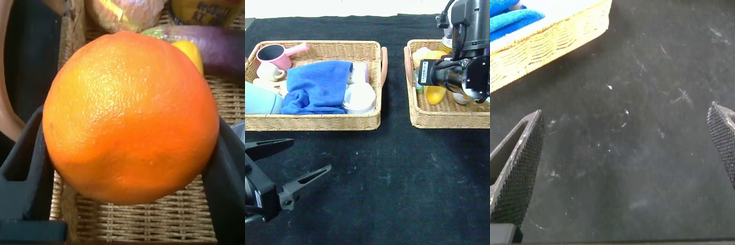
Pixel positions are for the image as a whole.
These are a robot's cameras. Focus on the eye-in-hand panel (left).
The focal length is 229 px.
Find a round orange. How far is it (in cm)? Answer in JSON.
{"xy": [130, 118], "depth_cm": 7.5}
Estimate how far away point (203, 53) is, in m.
0.197
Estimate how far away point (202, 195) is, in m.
0.202
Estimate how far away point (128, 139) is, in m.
0.077
